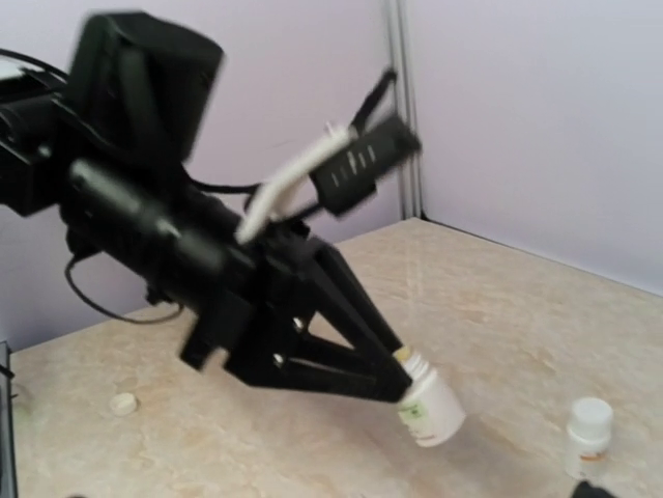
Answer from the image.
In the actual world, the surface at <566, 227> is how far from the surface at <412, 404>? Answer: About 57.0 cm
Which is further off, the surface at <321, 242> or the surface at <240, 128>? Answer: The surface at <240, 128>
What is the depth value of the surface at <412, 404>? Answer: About 26.0 cm
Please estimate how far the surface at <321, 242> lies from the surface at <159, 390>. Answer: About 34.3 cm
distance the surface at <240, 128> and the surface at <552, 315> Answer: About 52.4 cm
